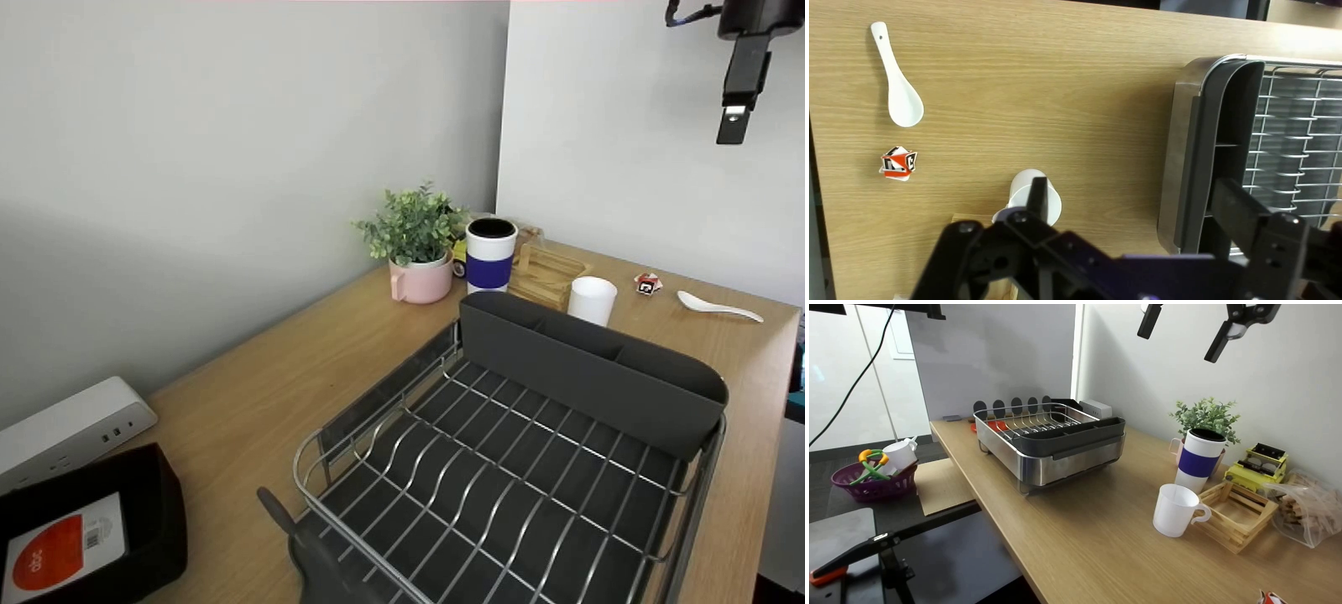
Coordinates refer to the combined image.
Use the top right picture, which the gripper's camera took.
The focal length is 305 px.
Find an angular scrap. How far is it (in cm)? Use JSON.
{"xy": [899, 163], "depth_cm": 41.4}
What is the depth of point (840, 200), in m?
0.441
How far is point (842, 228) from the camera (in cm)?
45.2
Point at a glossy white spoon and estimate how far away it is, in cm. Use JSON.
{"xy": [905, 102], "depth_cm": 42.0}
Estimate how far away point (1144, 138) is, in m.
0.511
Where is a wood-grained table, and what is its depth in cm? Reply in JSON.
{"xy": [1058, 104], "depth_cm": 46.9}
